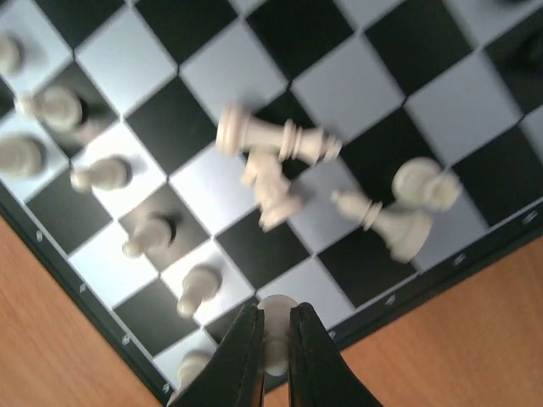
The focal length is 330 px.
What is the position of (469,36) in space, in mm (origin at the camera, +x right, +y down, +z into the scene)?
(73, -61, 122)

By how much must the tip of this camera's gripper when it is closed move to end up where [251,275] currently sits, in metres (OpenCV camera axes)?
(-0.010, -0.001, 0.052)

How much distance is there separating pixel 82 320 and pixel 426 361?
0.597 ft

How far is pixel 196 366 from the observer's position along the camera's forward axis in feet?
0.50

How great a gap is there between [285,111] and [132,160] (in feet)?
0.22

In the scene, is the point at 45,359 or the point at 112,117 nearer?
the point at 112,117

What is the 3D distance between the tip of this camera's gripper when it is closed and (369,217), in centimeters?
5.7

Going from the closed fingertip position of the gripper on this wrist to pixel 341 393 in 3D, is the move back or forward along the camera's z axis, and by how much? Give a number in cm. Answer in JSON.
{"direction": "back", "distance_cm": 4.4}

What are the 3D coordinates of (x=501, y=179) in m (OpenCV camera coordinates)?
(0.091, -0.009, 0.131)

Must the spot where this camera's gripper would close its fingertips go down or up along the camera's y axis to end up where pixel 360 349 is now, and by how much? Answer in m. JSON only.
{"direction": "down", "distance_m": 0.041}

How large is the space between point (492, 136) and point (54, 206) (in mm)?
187

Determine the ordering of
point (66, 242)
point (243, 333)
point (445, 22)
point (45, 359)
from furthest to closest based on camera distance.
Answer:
point (45, 359) → point (66, 242) → point (445, 22) → point (243, 333)

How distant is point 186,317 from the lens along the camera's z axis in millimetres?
154

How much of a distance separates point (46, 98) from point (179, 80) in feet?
0.17

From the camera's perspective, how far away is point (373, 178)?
135 millimetres

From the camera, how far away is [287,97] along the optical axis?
0.431 feet

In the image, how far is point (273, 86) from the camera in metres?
0.13

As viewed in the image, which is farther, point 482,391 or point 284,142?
point 482,391

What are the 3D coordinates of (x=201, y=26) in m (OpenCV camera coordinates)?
(-0.028, -0.069, 0.129)

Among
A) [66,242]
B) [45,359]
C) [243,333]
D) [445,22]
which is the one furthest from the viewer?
[45,359]

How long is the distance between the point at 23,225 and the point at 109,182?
0.181 ft

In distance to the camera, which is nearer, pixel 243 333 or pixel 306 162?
pixel 243 333

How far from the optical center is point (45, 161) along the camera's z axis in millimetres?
145

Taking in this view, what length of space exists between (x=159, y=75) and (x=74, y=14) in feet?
0.14

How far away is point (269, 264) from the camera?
0.15 metres

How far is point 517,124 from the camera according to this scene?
126 millimetres

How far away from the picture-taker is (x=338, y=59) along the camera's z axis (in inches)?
5.00
